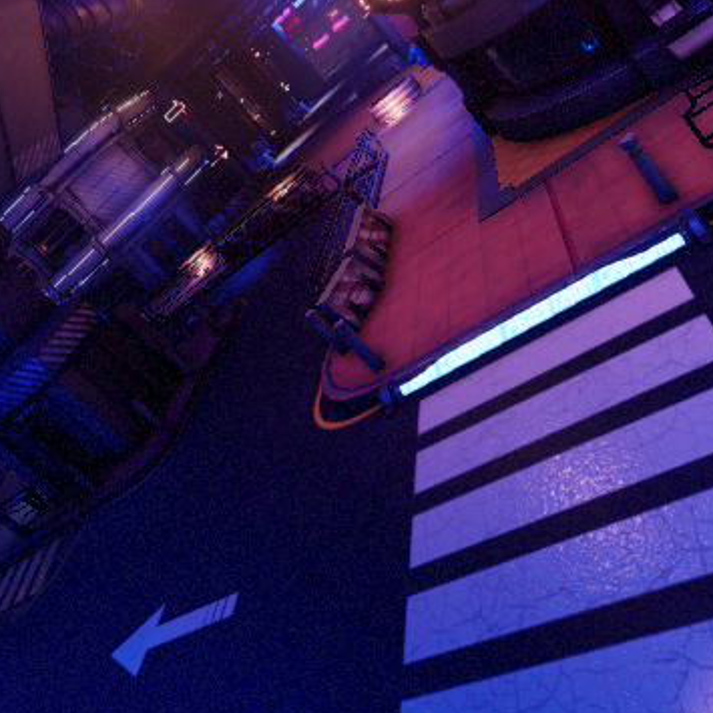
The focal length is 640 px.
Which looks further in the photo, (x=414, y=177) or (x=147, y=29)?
(x=147, y=29)

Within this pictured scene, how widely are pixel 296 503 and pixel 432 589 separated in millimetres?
3450

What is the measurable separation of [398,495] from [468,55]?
10.2 metres

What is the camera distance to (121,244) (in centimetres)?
3450

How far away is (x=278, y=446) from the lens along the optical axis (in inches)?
465

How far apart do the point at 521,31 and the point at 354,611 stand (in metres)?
10.3

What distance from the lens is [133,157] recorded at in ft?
114

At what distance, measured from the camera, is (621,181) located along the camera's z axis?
9.69 m

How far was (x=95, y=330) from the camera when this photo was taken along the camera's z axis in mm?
18322

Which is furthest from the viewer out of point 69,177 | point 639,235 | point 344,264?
point 69,177

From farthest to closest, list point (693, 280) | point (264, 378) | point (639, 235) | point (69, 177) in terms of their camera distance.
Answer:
point (69, 177), point (264, 378), point (639, 235), point (693, 280)

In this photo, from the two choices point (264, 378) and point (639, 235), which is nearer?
point (639, 235)

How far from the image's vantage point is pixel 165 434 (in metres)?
16.2

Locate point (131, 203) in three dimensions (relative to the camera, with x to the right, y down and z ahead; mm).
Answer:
(-12473, -8521, 33710)

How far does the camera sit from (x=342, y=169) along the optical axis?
24944mm

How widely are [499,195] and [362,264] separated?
9.81 feet

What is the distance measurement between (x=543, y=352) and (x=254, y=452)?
6079mm

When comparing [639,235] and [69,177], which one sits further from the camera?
[69,177]

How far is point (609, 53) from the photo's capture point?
11245mm

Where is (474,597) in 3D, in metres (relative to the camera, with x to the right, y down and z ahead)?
(1.09, 2.24, 6.62)

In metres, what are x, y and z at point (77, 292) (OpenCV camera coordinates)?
(-16.64, -3.95, 36.68)

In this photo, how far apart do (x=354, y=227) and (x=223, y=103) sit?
117 ft

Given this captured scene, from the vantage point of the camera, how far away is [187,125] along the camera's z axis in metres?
38.6
